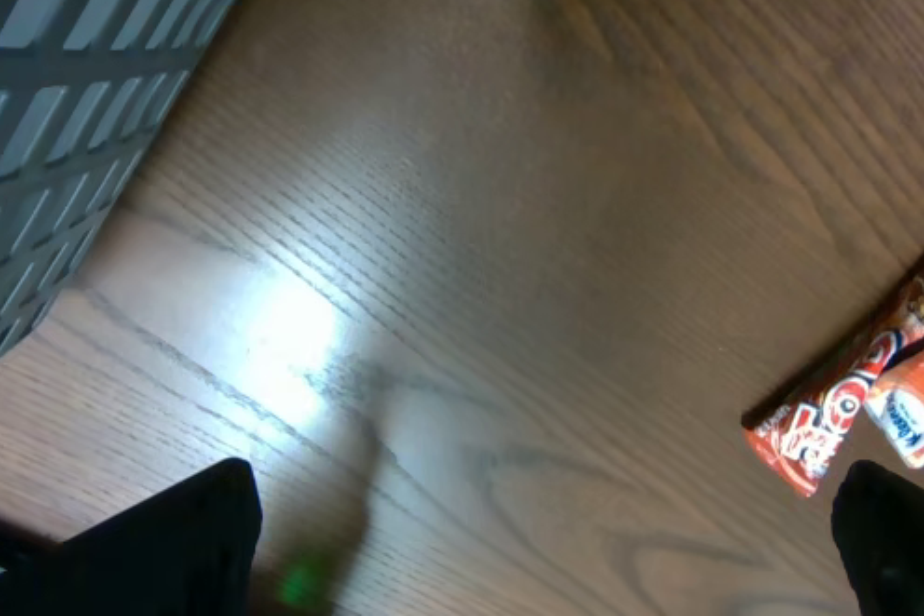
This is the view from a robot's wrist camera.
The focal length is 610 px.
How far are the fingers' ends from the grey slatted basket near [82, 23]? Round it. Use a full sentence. The grey slatted basket near [82, 23] sits 15 cm from the gripper's fingertips.
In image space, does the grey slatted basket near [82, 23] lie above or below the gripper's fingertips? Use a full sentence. The grey slatted basket near [82, 23] appears above the gripper's fingertips in the image.
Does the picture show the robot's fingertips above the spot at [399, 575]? Yes.
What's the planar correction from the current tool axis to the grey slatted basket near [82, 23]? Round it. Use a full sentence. To center the grey slatted basket near [82, 23] on the tool axis, the gripper moves 10 cm left and 7 cm up.
